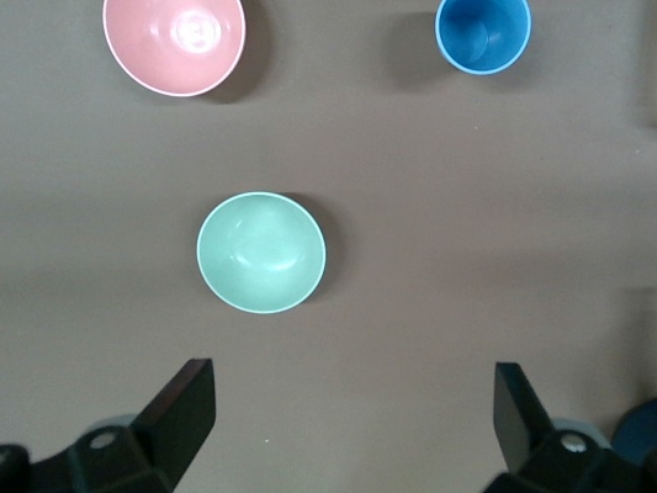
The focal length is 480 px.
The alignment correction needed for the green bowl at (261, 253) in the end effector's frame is 134 mm to the left and 48 mm down.
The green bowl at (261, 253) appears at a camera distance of 552 mm.
